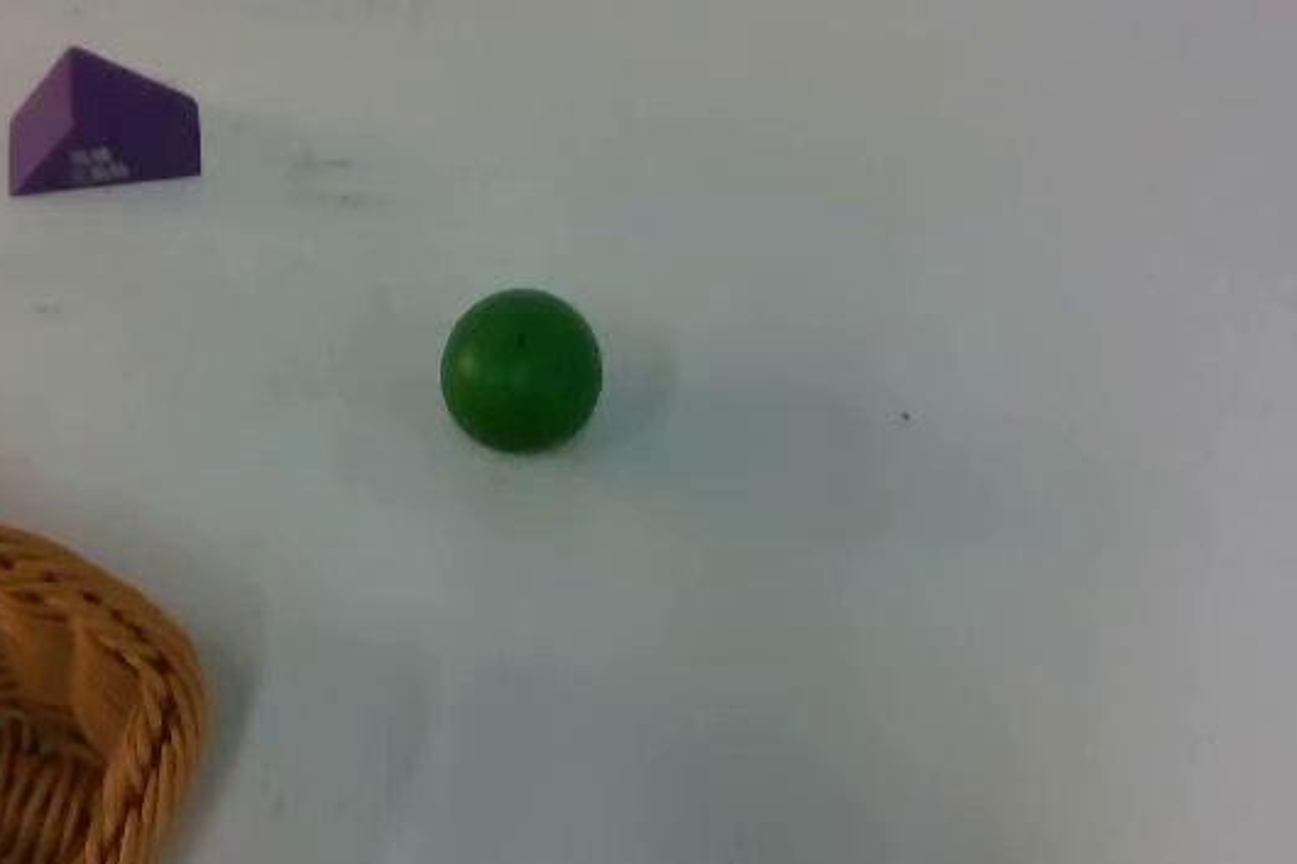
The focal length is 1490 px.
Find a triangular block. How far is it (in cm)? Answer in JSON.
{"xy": [101, 121], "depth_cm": 44.2}
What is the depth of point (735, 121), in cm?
46.0
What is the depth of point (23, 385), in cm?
43.8
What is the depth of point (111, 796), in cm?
33.0
